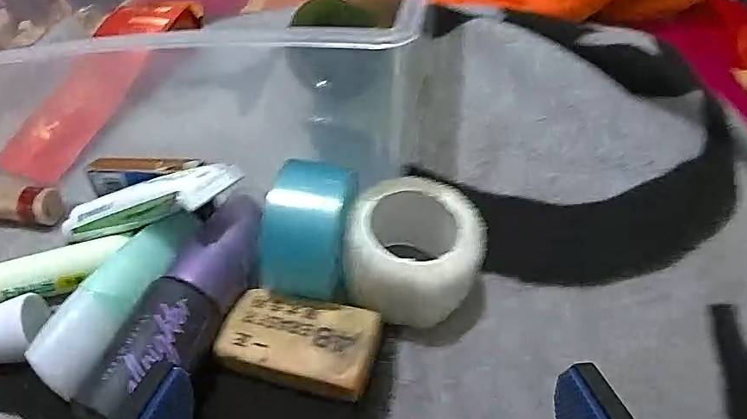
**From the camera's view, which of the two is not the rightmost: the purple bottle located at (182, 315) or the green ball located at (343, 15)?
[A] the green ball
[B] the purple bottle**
B

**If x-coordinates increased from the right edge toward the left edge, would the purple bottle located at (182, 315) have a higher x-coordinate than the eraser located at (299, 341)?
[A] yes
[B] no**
A

